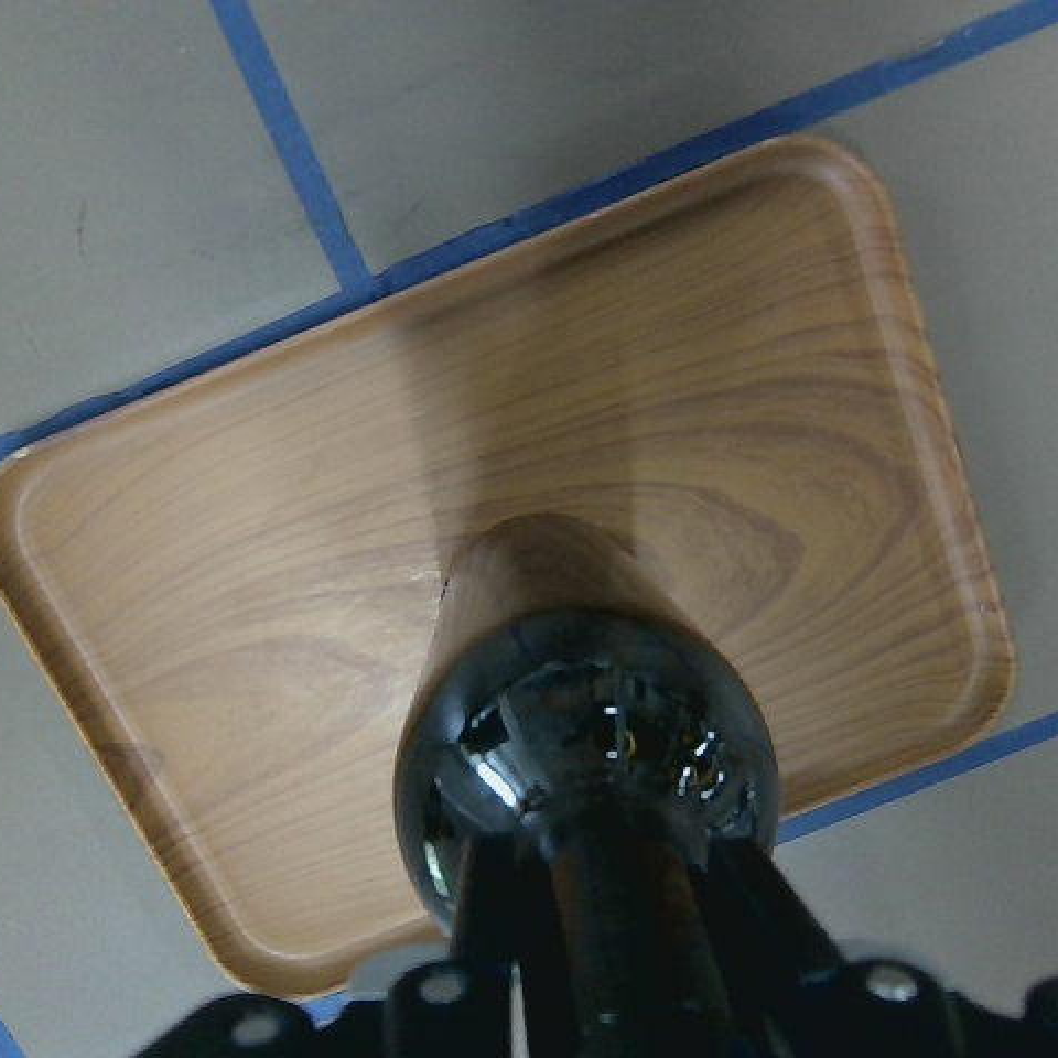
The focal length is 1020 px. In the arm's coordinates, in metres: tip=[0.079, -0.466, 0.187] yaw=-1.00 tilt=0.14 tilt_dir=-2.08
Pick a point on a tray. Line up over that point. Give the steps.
Tray: pixel (695, 373)
Spot straight below the gripper: (538, 565)
Error right in the image: about 0.053 m
Error up in the image: about 0.066 m
Image right, in the arm's axes = (cos(yaw), sin(yaw)) = (cos(-1.00), sin(-1.00)) = (0.540, -0.841)
Image up, in the arm's axes = (-sin(yaw), cos(yaw)) = (0.841, 0.540)
Move = error right * image right + error up * image up = 0.053 * (0.540, -0.841) + 0.066 * (0.841, 0.540) = (0.084, -0.009) m
New position = tip + move = (0.079, -0.466) + (0.084, -0.009) = (0.163, -0.475) m
Distance to move = sqrt(0.084^2 + (-0.009)^2) = 0.084 m
Already lined up (within 0.02 m)? 0.084 >= 0.02, so no
